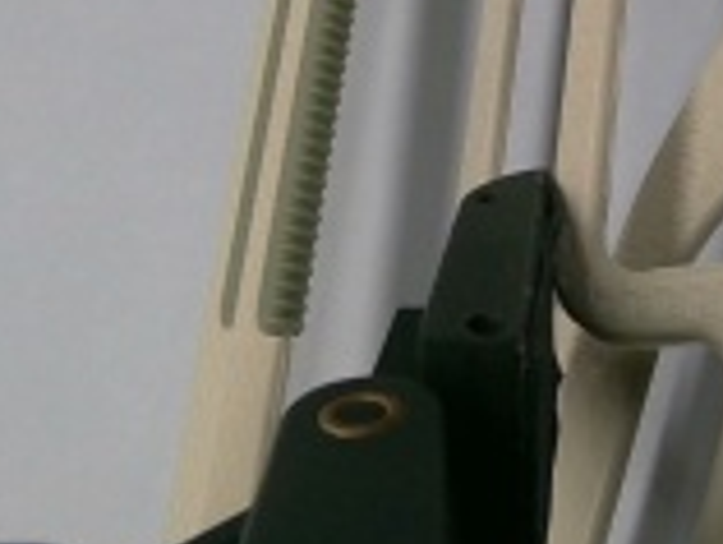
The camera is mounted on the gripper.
Query: From this vantage point, how far off is the spot at pixel (375, 246), in cm?
Result: 16.4
Query: Say how much deeper the spot at pixel (126, 16) sits than the spot at pixel (343, 518). In cm, please.
Result: 15.0
Query: Please tell me whether the spot at pixel (232, 89) or the spot at pixel (48, 108) is farther from the camera.
Result: spot at pixel (48, 108)
Query: Of the spot at pixel (324, 311) and the spot at pixel (80, 426), which has the smaller depth?
Result: spot at pixel (324, 311)
